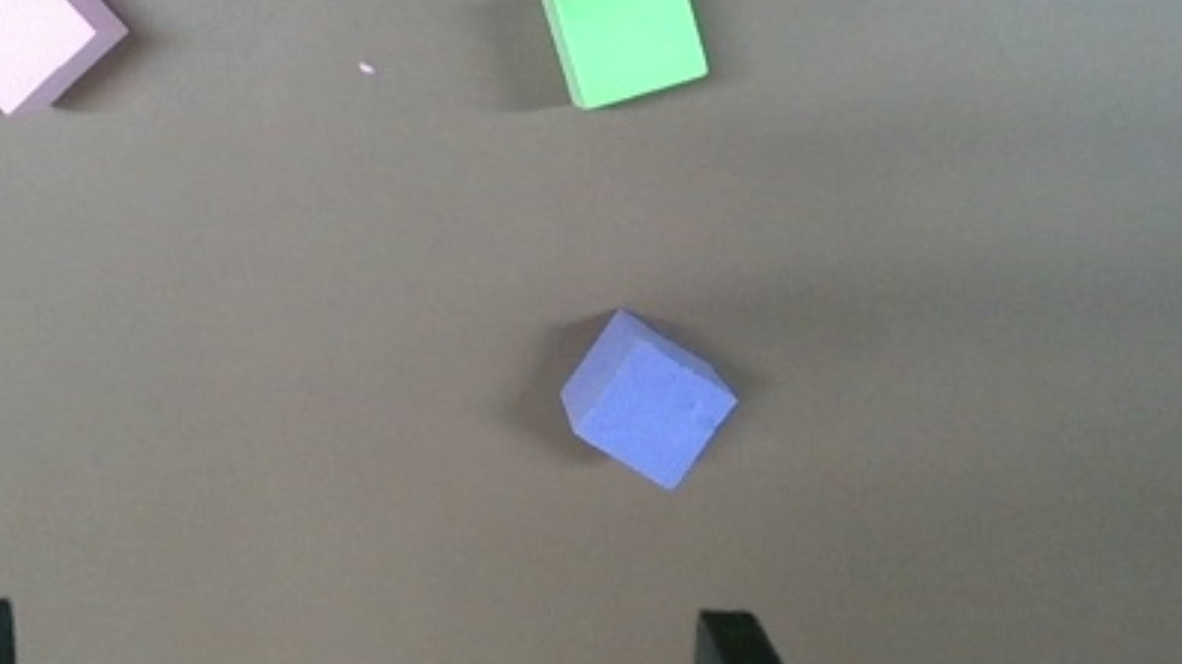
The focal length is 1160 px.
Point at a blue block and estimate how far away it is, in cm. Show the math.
Pixel: (647, 400)
Endpoints: (584, 361), (706, 442)
Apparent size = sqrt((706 - 584)^2 + (442 - 361)^2) = 146 px
True size ≈ 7.5 cm
Depth = focal length * true size / apparent size = 1160 * 7.5 / 146 = 59.6 cm
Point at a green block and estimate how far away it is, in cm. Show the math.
Pixel: (629, 43)
Endpoints: (558, 53), (692, 15)
Apparent size = sqrt((692 - 558)^2 + (53 - 15)^2) = 139 px
True size ≈ 6.6 cm
Depth = focal length * true size / apparent size = 1160 * 6.6 / 139 = 55.1 cm
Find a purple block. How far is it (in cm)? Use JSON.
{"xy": [19, 25], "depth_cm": 54.5}
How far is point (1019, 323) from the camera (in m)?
0.636
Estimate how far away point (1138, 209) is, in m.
0.623
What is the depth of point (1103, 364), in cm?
64.0
